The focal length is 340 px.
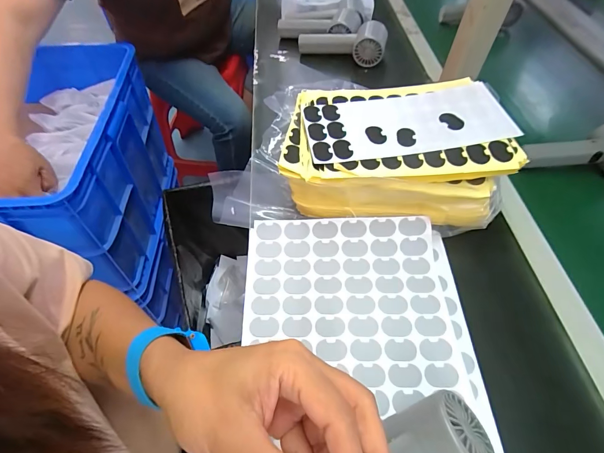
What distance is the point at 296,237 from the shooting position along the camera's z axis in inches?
15.28

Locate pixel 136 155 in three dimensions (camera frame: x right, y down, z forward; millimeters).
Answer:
(-388, -166, 796)

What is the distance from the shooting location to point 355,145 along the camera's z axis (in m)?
0.360

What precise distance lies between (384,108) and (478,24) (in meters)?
0.196

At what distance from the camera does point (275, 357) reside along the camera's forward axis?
0.173 m

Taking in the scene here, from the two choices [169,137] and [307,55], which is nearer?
[307,55]

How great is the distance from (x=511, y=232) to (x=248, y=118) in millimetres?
755

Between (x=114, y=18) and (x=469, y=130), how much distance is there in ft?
3.052

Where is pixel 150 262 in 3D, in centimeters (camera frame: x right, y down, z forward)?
(-38.5, 9.1, 86.4)

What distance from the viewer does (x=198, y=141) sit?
178.2 centimetres

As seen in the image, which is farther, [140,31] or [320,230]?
[140,31]

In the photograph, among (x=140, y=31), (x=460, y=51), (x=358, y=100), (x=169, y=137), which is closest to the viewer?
(x=358, y=100)

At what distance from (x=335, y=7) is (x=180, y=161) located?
914 millimetres

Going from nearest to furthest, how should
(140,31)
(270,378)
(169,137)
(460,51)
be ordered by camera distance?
(270,378) < (460,51) < (140,31) < (169,137)

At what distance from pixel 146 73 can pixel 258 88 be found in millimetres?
587

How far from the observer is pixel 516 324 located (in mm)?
341

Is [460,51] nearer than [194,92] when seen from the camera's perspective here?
Yes

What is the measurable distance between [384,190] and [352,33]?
406mm

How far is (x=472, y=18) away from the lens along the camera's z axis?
45.0 cm

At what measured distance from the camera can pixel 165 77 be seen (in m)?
0.982

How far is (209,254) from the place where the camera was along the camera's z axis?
1.047 meters

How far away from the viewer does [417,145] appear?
14.21 inches

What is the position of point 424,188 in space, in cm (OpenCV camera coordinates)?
(12.6, -3.9, 35.1)
